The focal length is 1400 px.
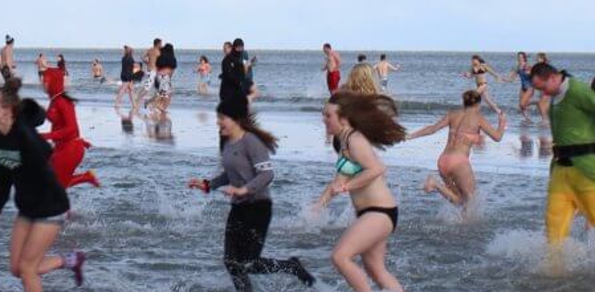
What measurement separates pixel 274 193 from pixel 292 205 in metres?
1.12

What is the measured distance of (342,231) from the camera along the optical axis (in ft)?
44.3

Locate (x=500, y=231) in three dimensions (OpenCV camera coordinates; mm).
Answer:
(1839, 777, 12788)

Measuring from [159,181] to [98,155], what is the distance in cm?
382

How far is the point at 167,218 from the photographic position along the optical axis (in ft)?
47.1

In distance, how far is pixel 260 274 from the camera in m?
9.63

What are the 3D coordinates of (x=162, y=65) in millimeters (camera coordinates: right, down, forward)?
(-3155, -1871, 32475)

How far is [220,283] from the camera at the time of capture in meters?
10.4

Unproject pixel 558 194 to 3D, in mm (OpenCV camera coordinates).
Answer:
(1952, 362, 10554)

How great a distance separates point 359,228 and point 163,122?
21.8m

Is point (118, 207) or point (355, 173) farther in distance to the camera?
point (118, 207)

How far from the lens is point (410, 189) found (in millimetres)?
17192

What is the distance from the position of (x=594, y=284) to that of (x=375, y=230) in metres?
2.43

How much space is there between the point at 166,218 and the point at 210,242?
1804 mm

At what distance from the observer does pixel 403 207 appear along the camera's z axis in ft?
50.4

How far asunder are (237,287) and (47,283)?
1.72 m

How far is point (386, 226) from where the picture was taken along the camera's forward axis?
8.68 m

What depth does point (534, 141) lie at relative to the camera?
24965 millimetres

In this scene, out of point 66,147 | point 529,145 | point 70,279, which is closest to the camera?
point 70,279

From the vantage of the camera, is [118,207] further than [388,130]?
Yes

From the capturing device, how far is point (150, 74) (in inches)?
1357

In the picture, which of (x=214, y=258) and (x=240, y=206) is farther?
(x=214, y=258)

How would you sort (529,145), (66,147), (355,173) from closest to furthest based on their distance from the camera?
(355,173) → (66,147) → (529,145)
